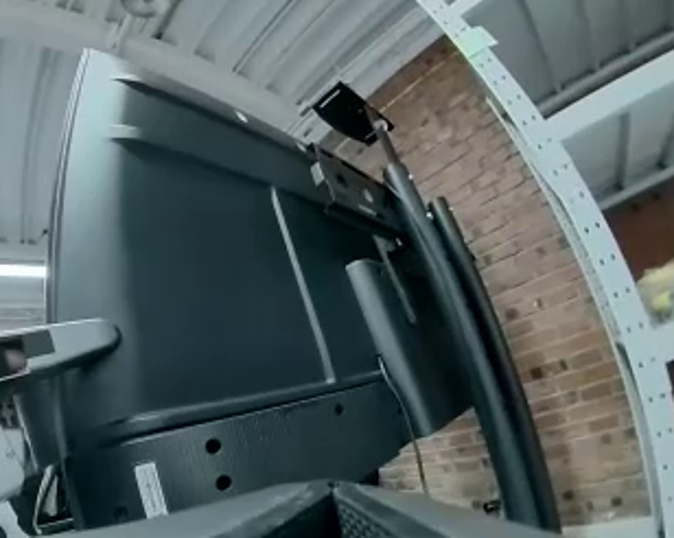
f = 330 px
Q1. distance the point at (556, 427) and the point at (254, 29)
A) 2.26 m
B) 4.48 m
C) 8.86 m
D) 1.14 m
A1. A

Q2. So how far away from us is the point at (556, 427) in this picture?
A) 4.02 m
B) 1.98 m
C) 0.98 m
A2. C

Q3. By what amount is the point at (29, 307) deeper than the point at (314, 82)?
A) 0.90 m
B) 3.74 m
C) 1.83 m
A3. A

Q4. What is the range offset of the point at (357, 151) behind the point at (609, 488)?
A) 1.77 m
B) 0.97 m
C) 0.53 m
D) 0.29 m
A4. B

